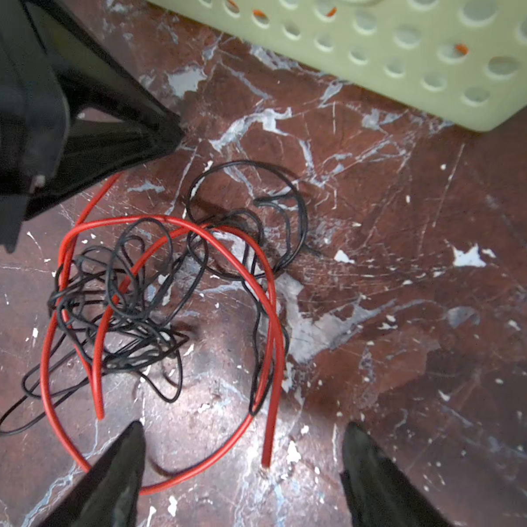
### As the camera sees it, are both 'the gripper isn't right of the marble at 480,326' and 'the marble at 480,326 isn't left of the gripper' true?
Yes.

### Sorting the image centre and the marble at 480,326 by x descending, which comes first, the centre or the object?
The object.

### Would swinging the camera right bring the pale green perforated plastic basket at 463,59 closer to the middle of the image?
Yes.

